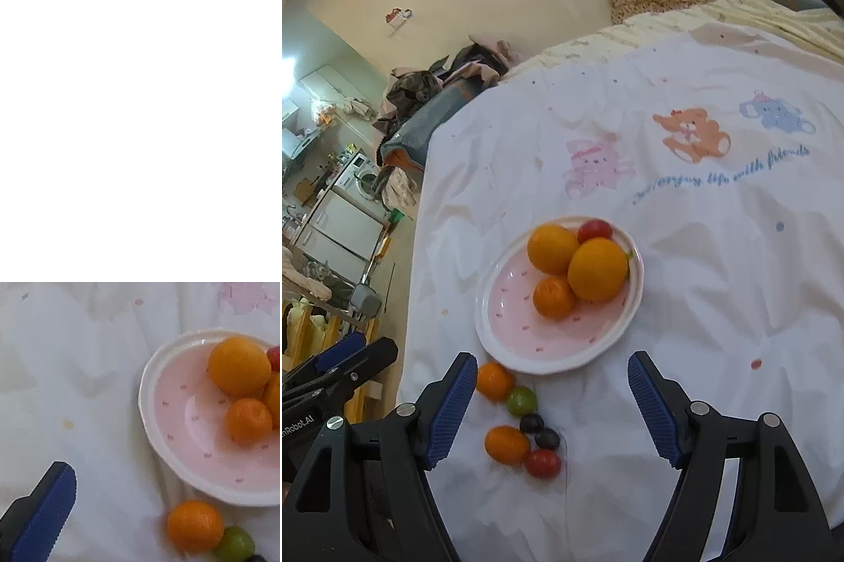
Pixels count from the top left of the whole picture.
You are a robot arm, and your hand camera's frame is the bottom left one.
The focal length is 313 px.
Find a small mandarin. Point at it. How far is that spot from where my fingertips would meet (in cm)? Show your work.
Where the fingertips would meet: pixel (183, 465), depth: about 13.1 cm
Small mandarin: pixel (249, 420), depth: about 27.0 cm
Ahead = object depth - fingertip depth = 27.0 - 13.1 = 13.9 cm
Right of the fingertips: about 5.8 cm
Down from the fingertips: about -0.3 cm
Total distance = sqrt(ahead^2 + right^2 + down^2) = sqrt(13.9^2 + 5.8^2 + (-0.3)^2) = 15.1 cm
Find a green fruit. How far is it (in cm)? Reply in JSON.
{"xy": [235, 544], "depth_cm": 21.5}
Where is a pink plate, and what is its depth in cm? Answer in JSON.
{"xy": [182, 414], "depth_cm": 29.6}
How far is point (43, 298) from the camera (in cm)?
32.8
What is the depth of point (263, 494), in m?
0.239
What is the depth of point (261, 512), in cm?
24.9
